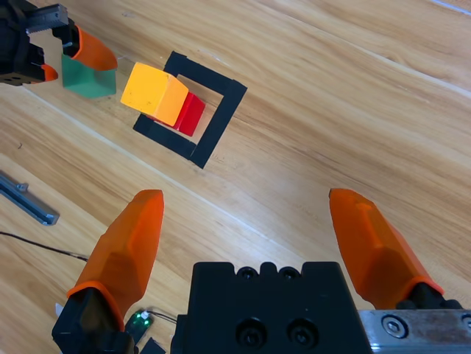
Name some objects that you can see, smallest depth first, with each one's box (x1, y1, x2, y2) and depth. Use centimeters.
yellow block: [121, 63, 188, 126], 25.3 cm
red block: [172, 93, 205, 136], 30.0 cm
black tape square: [133, 52, 247, 169], 31.9 cm

